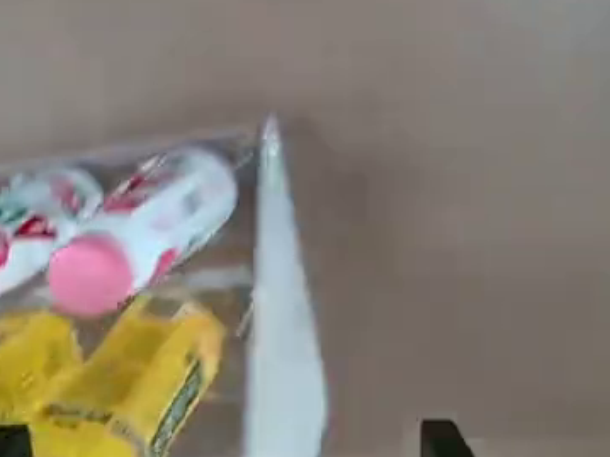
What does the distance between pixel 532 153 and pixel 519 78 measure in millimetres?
53

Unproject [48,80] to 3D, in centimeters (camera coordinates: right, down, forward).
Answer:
(-20.3, -11.7, 50.5)

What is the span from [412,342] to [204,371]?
0.195 meters

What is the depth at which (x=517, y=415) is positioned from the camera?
0.523m

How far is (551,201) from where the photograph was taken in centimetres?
47.3

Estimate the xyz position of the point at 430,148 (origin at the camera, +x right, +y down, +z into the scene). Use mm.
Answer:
(90, -58, 476)

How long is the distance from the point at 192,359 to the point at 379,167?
0.201m

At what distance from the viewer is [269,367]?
38.1cm

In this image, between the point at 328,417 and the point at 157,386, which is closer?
the point at 157,386

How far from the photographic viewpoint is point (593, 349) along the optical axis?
1.637ft

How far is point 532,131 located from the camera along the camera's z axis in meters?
0.462

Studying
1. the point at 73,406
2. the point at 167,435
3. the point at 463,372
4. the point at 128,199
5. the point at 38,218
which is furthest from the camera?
the point at 463,372

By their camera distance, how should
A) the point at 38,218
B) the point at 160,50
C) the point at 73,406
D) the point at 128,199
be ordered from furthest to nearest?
the point at 160,50 > the point at 38,218 > the point at 128,199 > the point at 73,406

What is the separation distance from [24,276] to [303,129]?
0.717 feet

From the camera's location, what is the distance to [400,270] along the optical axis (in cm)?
50.5

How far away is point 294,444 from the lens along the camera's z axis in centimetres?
42.2

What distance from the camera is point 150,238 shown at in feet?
1.151

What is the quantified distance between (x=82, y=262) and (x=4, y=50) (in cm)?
27.5

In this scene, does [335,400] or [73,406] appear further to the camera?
[335,400]

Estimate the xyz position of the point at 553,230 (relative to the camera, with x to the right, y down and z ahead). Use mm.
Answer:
(176, 1, 479)

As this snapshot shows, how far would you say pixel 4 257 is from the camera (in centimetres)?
39.0

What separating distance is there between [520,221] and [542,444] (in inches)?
7.10

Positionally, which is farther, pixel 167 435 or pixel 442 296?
pixel 442 296
